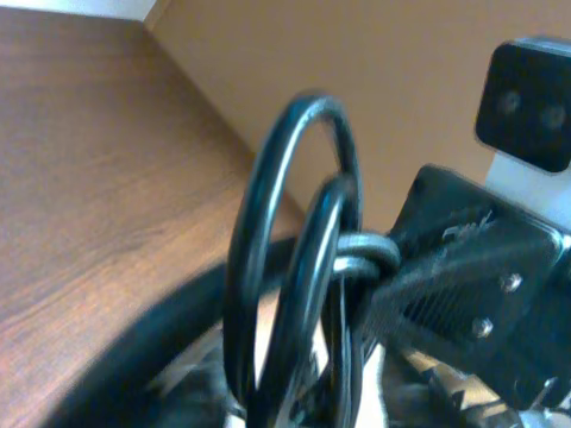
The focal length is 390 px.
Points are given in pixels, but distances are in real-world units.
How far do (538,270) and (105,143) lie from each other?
0.612 metres

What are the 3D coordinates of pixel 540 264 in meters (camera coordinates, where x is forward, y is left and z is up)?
(0.132, -0.092, -0.018)

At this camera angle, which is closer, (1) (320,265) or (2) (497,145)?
(1) (320,265)

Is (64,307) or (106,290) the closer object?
(64,307)

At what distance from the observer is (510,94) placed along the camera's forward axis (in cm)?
14.3

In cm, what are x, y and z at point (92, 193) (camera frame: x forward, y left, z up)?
(54.0, 25.9, 2.8)

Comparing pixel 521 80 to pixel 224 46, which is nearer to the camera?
pixel 521 80

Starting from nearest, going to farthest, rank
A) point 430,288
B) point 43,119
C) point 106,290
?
point 430,288, point 106,290, point 43,119

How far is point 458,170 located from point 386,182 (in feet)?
0.485

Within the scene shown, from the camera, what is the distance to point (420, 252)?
0.420 feet

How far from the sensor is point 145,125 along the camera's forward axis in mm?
695

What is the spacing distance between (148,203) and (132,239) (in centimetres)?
7.4

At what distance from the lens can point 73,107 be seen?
60.3 centimetres

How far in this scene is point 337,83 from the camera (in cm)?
78.3

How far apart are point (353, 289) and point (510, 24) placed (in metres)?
0.720

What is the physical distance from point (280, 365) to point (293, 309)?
0.013 metres

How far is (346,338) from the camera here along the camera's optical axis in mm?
116

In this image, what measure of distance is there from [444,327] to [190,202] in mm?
569

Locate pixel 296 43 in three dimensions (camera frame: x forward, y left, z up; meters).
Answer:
(0.788, -0.024, 0.348)

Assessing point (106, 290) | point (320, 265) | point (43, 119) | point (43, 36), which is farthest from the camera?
point (43, 36)

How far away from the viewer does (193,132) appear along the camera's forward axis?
0.782m

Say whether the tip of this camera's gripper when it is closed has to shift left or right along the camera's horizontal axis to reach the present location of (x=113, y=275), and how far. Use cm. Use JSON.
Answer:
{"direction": "left", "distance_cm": 21.8}

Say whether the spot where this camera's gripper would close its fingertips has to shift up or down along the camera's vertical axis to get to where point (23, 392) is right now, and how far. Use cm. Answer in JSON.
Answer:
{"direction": "down", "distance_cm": 13.0}

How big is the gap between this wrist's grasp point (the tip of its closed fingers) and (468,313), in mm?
79

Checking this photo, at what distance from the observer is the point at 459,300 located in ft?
0.461

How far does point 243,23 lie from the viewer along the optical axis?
81.6 centimetres

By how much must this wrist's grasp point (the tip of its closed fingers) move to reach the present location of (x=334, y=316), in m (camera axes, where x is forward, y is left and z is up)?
(0.019, -0.008, 0.003)
